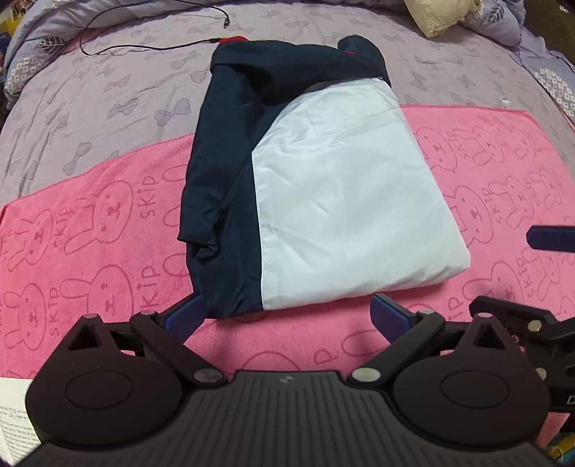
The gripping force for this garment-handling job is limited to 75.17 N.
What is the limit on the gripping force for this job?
The gripping force is limited to 75.17 N.
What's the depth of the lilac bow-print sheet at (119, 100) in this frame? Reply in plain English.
I'd estimate 314 millimeters.
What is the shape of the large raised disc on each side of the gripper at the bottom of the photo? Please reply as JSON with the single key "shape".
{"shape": "round"}
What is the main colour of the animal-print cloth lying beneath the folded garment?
Pink
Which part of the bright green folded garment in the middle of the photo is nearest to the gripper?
The folded garment is not bright green; it is dark and white, and its lower edge is nearest to the gripper.
